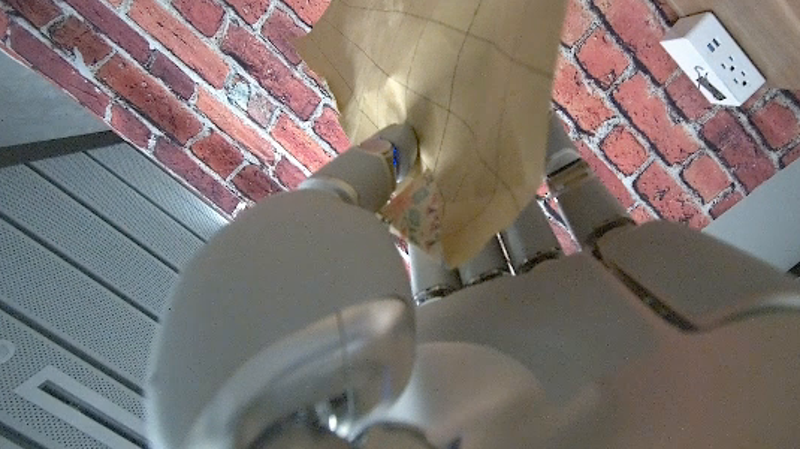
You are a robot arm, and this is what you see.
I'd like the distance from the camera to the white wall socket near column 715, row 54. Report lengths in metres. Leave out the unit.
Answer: 0.494
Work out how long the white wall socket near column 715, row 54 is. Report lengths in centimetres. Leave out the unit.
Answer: 15.0
